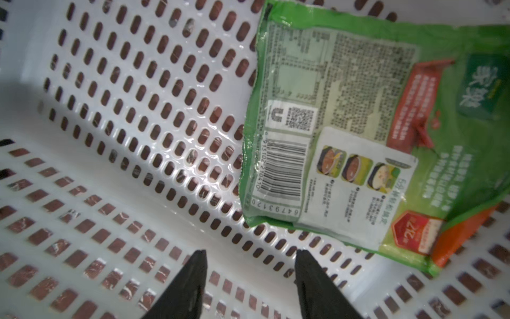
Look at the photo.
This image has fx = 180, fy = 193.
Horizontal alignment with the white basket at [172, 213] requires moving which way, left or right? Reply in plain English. Left, as far as I can tell.
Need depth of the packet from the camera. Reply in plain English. 4.2 in.
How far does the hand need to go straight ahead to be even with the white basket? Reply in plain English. 1.6 in from the fingertips.
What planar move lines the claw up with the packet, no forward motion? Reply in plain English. You'd go 2.9 in to the right and 1.7 in up.
